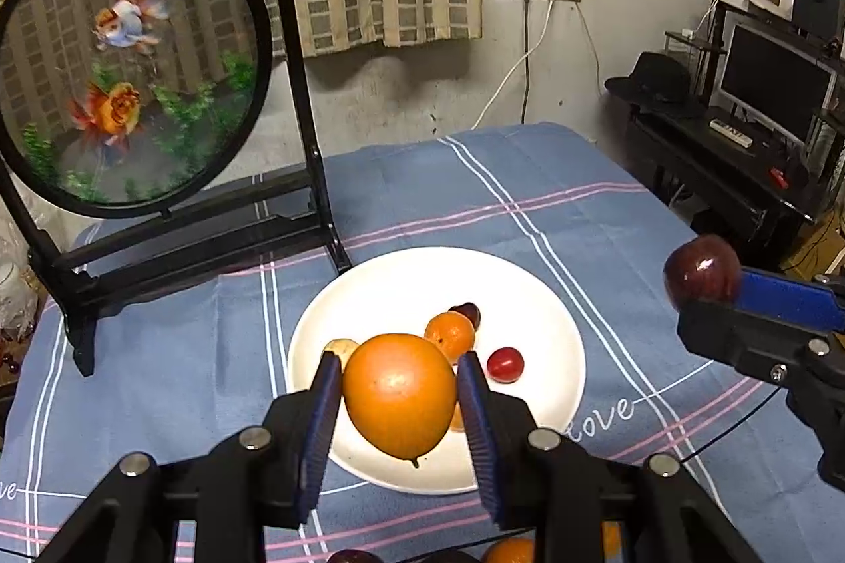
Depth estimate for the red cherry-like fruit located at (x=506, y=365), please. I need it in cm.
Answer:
Depth: 32.8 cm.
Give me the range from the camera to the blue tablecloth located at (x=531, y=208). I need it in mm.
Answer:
Looks like 497 mm.
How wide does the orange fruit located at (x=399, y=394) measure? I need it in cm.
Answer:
Probably around 3.6 cm.
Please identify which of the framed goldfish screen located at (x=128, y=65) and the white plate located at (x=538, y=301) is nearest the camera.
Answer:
It looks like the framed goldfish screen is nearer.
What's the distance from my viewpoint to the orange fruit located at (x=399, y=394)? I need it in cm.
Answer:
I'd say 10.8 cm.
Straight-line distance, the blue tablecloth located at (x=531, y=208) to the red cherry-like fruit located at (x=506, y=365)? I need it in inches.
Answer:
About 9.5 in apart.
